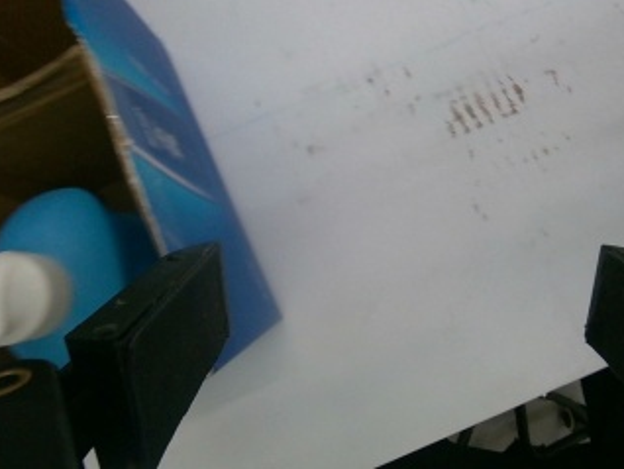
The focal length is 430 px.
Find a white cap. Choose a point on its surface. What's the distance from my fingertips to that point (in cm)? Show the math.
Where the fingertips would meet: pixel (399, 262), depth ≈ 11.4 cm
White cap: pixel (8, 305), depth ≈ 14.1 cm
Ahead = object depth - fingertip depth = 14.1 - 11.4 = 2.7 cm
Right of the fingertips ≈ -12.8 cm
Down from the fingertips ≈ 1.6 cm
Total distance = √(ahead² + right² + down²) = √(2.7² + (-12.8)² + 1.6²) = 13.2 cm
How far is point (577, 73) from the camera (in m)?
0.36
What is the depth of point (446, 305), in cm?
34.9
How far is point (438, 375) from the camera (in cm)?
34.7
